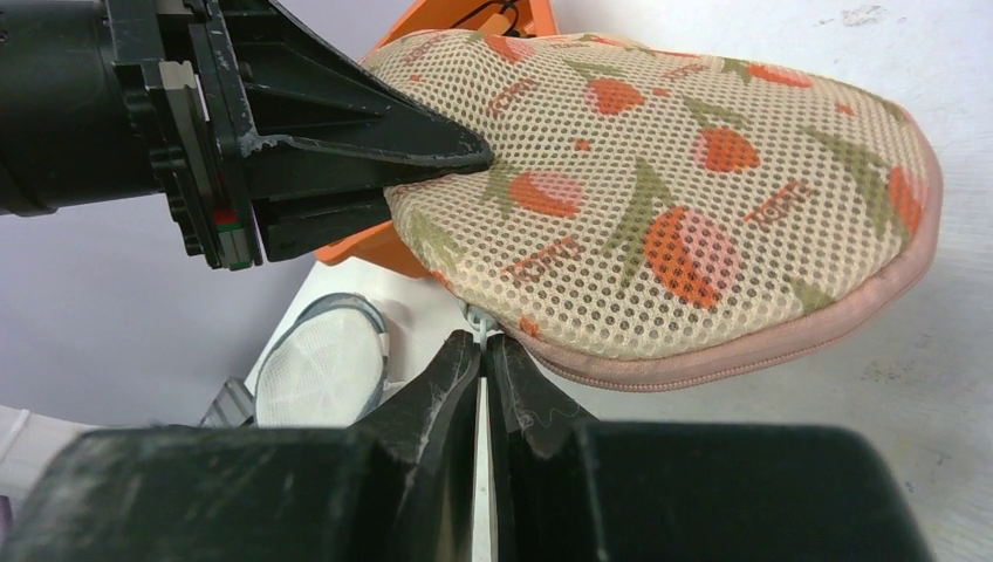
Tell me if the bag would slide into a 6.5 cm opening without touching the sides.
no
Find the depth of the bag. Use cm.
13.7 cm
